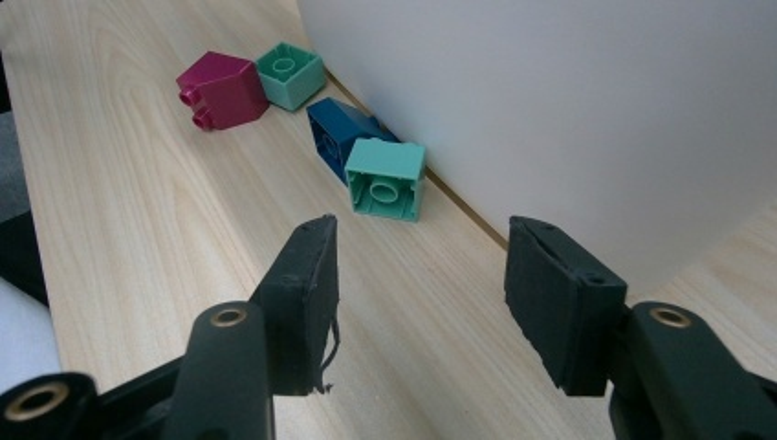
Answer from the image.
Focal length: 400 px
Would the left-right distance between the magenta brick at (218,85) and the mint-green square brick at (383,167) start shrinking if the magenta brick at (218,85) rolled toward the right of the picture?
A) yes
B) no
A
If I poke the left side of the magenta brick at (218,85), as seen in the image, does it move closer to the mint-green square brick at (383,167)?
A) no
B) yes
B
